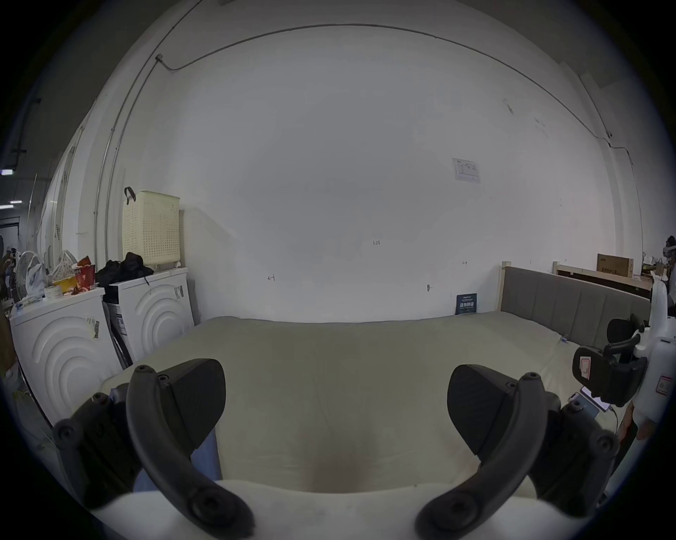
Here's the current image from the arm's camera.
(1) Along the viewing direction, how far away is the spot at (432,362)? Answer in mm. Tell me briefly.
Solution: Maybe 659 mm.
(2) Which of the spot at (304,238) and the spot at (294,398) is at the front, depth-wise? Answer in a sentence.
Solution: It's the spot at (294,398).
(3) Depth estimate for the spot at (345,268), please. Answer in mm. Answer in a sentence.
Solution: I'd estimate 1169 mm.
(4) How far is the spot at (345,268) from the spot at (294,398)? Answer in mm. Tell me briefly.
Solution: ~791 mm
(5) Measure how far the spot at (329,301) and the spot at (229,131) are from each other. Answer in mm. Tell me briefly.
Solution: About 1408 mm, straight-line.
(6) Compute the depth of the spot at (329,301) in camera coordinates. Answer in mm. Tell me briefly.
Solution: 1193 mm, roughly.
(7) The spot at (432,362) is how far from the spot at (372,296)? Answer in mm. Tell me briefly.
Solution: approx 582 mm
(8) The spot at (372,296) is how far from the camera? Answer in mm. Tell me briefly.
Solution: Depth: 1183 mm.
